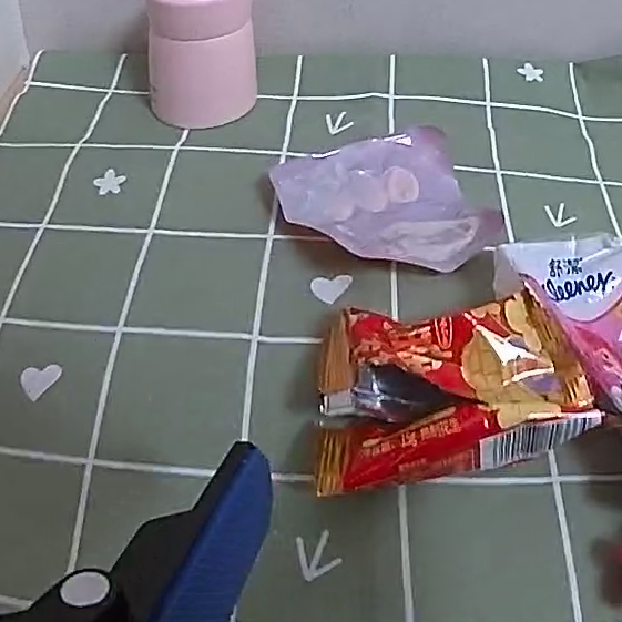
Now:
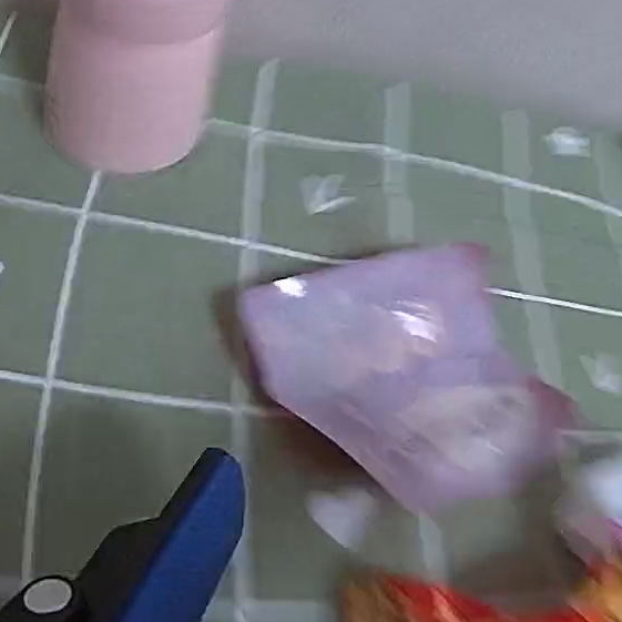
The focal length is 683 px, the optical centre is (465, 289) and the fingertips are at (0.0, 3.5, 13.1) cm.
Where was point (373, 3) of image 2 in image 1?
out of view
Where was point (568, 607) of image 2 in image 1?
[472, 315]
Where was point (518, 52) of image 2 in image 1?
[476, 12]
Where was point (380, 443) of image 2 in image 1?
[363, 244]
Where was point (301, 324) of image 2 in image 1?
[310, 182]
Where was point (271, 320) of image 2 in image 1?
[289, 181]
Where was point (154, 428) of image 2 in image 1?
[214, 248]
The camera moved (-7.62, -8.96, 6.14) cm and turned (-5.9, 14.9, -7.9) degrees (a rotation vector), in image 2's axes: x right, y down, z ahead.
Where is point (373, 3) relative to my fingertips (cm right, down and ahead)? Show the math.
Same point in image 1: out of view, so can't triangulate
Estimated depth ~ 21.7 cm
Right of the camera ~ -3.2 cm
Down from the camera ~ -9.7 cm
Offset = (right, down, depth) - fingertips = (-3.2, -9.7, 21.7) - (0.0, 3.5, 13.1) = (-3.2, -13.2, 8.6) cm
Is that point where the fingertips would close? no
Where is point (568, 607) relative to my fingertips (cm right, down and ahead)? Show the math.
Same point in image 1: (472, 315)
Lens distortion: too large to triangulate
Estimated depth ~ 14.4 cm
Right of the camera ~ 2.4 cm
Down from the camera ~ 7.3 cm
Offset = (right, down, depth) - fingertips = (2.4, 7.3, 14.4) - (0.0, 3.5, 13.1) = (2.4, 3.8, 1.3) cm
Is that point where the fingertips would close? no
